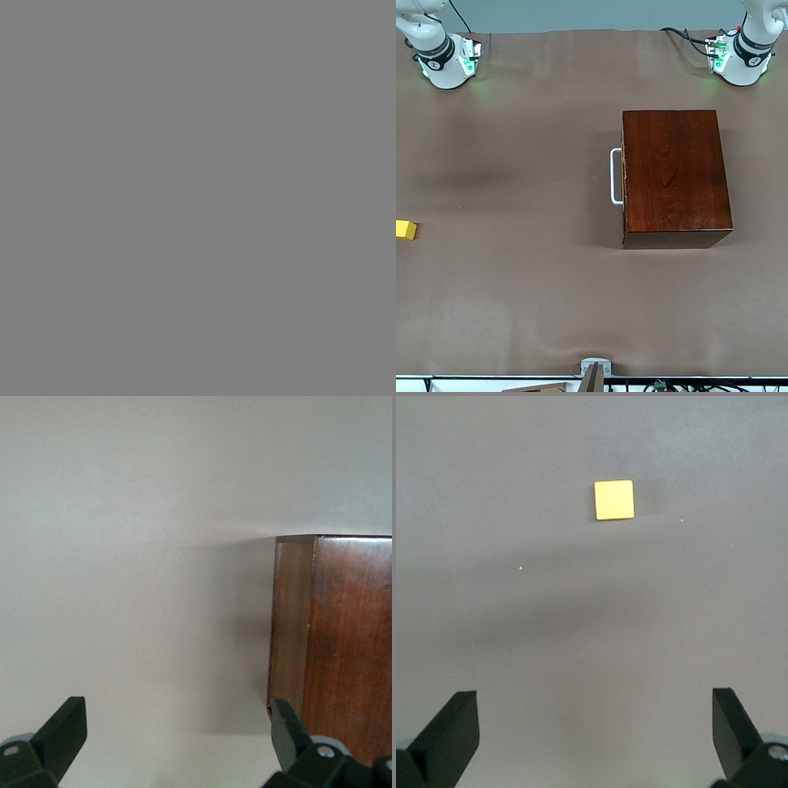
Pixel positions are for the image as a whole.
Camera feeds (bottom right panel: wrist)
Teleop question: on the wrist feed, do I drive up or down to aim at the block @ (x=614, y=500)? Up
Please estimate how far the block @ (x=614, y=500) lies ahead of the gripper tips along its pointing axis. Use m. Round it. Around 0.37 metres
